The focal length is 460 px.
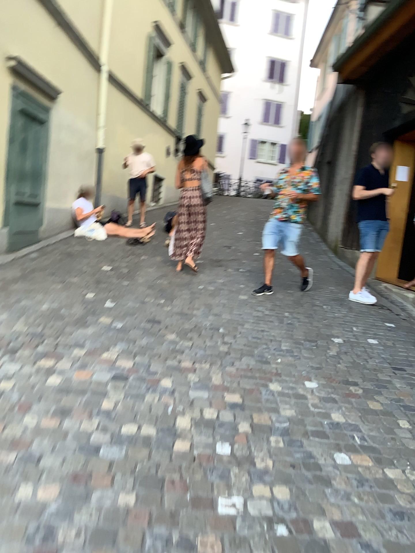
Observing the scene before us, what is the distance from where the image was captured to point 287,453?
7.46ft

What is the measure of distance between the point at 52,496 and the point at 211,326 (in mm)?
2369

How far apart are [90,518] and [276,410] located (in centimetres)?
129

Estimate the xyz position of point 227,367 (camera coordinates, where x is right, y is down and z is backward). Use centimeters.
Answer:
(14, 68, -321)

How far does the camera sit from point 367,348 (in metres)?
3.95

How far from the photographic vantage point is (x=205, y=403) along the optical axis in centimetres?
265

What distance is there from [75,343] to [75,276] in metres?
1.58

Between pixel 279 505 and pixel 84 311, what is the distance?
255 cm

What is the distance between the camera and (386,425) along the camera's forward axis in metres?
2.66

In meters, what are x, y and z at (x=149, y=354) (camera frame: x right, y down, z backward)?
(-0.41, 0.60, -3.29)

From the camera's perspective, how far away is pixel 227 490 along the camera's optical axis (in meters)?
1.97

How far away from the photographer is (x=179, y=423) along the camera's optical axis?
2422 mm

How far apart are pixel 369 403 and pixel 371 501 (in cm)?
96

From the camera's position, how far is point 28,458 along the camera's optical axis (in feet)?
6.60

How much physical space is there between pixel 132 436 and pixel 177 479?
0.38 metres

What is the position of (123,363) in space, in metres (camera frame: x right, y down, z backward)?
(-0.56, 0.62, -3.08)

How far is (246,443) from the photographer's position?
7.62 feet

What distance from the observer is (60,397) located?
2551 mm
